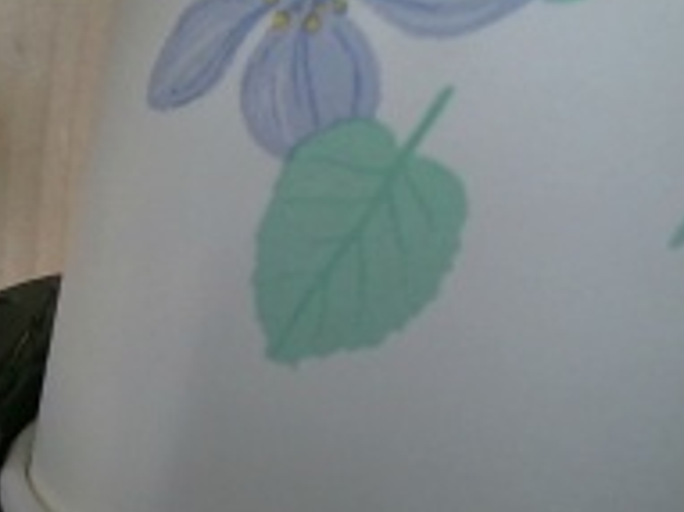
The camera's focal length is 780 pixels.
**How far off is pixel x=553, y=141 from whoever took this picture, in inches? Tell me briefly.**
Pixel x=553, y=141 has a depth from the camera of 2.0 in.

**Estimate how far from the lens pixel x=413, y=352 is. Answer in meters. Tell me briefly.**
The depth of pixel x=413, y=352 is 0.047 m.

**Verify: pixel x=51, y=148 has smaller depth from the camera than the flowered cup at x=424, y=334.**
nope

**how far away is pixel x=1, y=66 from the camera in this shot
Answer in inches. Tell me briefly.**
In this image, the depth of pixel x=1, y=66 is roughly 6.3 in.

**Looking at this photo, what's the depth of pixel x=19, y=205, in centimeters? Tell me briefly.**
The distance from the camera to pixel x=19, y=205 is 15.8 cm.

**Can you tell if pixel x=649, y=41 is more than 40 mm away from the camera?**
yep

